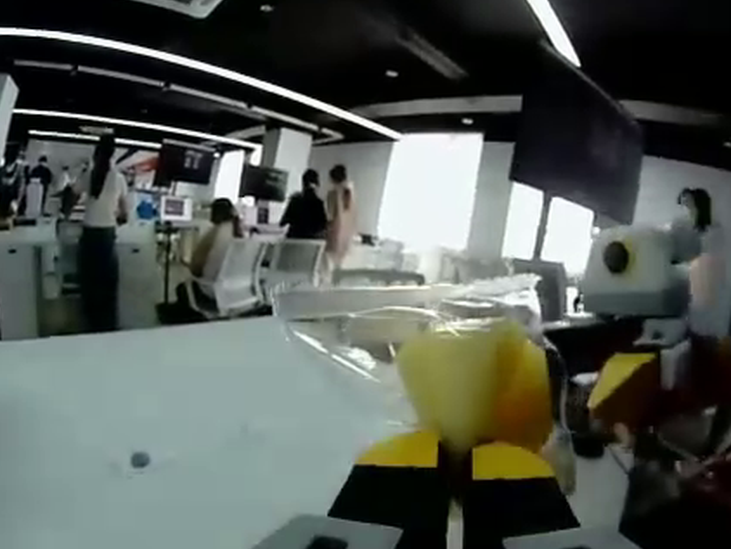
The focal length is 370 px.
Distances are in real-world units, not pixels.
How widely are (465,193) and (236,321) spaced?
9.984ft

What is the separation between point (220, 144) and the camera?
5.136 m

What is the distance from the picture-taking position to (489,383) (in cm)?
11.0

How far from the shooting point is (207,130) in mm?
5170

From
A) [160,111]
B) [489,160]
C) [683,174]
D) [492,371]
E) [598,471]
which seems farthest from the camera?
[160,111]

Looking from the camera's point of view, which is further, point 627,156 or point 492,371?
point 627,156

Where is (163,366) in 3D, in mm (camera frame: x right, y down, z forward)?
(-426, 187, 657)

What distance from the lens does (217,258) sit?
233.8cm

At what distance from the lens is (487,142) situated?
3.344m

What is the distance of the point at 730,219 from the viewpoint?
1654 millimetres

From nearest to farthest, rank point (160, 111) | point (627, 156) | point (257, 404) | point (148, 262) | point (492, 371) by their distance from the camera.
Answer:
point (492, 371), point (257, 404), point (627, 156), point (148, 262), point (160, 111)

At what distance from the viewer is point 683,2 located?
94.7cm

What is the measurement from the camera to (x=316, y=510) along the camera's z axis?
15.82 inches

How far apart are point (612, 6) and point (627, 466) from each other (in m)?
2.224

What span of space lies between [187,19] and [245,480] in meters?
3.681

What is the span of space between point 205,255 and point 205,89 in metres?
3.023

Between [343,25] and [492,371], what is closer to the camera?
[492,371]

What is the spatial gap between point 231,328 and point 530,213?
2919mm

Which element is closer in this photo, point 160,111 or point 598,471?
point 598,471

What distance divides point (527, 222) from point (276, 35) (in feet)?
9.460

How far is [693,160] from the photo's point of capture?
1.863 meters

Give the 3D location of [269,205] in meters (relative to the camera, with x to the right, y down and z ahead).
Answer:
(-0.884, -0.599, 3.194)

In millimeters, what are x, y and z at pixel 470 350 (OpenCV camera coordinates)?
(32, 24, 110)
